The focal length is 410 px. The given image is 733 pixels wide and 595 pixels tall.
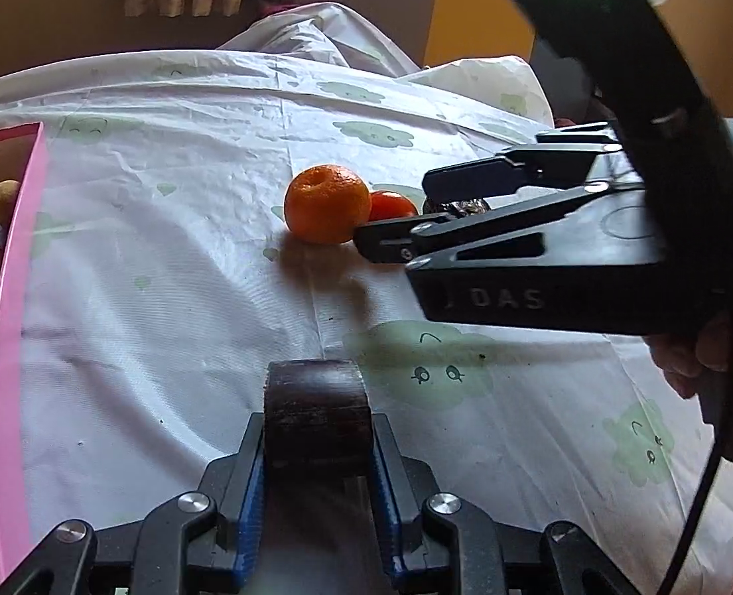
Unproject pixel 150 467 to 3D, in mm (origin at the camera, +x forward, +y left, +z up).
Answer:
(99, 62, -50)

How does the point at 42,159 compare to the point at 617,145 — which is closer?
the point at 617,145

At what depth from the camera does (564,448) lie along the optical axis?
0.483ft

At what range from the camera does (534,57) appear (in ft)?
3.51

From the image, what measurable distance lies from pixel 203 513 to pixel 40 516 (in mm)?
63

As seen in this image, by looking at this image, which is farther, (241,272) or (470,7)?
(470,7)

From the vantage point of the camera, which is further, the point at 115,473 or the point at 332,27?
the point at 332,27

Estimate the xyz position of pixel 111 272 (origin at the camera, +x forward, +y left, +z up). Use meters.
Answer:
(0.145, 0.105, 0.011)

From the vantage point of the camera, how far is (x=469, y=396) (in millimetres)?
154

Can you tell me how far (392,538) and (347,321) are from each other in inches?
4.07

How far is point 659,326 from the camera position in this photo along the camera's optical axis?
72 millimetres

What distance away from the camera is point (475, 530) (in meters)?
0.07

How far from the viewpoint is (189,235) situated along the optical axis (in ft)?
0.57

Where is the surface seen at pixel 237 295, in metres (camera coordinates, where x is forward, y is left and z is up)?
(0.157, 0.051, 0.001)

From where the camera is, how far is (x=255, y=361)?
13.8 centimetres

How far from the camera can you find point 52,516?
0.252 feet

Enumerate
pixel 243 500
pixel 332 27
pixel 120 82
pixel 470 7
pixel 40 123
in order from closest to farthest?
pixel 243 500 → pixel 40 123 → pixel 120 82 → pixel 332 27 → pixel 470 7

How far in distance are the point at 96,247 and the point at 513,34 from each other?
4.246 feet

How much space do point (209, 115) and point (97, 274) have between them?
17.4 centimetres

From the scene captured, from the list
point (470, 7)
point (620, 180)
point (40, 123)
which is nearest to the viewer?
point (620, 180)

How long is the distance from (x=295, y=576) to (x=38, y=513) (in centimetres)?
7.7

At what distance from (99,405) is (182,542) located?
0.07 metres

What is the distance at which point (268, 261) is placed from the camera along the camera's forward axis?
17.6cm
